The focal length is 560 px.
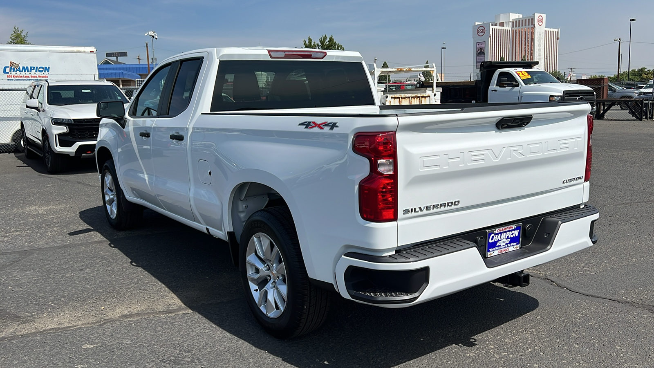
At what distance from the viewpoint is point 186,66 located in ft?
16.4

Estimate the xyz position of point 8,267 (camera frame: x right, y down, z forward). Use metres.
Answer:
(-3.10, 0.81, 5.44)

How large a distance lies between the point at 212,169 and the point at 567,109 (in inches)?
98.5

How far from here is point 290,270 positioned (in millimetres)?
3389

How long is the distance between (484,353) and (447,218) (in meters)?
0.98

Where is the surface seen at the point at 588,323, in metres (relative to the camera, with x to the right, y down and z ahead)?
(1.79, 0.96, 3.83)

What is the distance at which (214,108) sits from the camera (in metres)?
4.54

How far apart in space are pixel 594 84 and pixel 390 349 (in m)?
30.4

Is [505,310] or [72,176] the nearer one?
[505,310]

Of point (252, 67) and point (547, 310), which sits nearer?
point (547, 310)

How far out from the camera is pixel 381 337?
146 inches

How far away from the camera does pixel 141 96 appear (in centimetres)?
571

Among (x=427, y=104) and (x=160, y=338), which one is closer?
(x=160, y=338)

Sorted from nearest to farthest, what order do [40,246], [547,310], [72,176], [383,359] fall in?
[383,359], [547,310], [40,246], [72,176]

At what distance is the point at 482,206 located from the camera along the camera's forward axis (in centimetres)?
324

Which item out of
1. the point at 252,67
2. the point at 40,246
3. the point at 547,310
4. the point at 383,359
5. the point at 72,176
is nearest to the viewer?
the point at 383,359

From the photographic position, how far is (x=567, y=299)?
4270mm

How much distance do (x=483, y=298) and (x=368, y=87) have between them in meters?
2.33

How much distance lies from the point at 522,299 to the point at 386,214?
6.62 feet

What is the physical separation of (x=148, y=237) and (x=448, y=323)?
12.6 ft

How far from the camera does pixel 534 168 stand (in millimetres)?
3455

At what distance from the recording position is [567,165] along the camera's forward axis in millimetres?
3686

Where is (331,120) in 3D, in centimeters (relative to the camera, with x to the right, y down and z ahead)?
(3, -35, 307)
